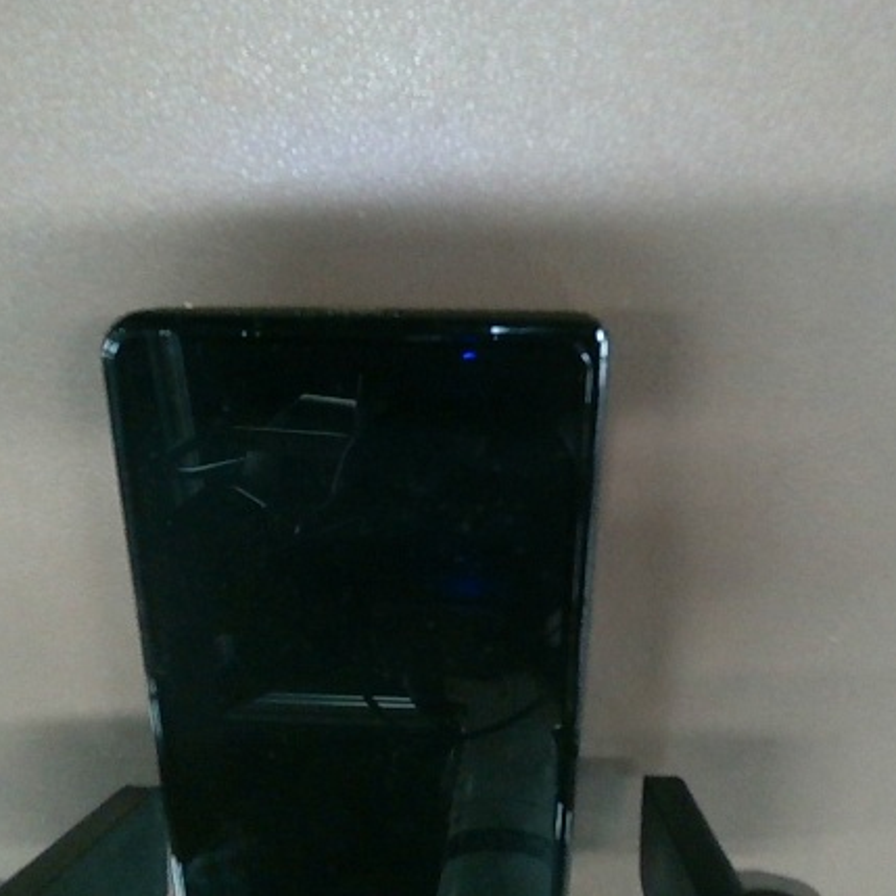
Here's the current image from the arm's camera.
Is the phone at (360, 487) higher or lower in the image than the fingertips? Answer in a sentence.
The phone at (360, 487) is higher in the image.

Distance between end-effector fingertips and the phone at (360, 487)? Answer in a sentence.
The separation between the fingertips and the phone at (360, 487) measures 81 mm.

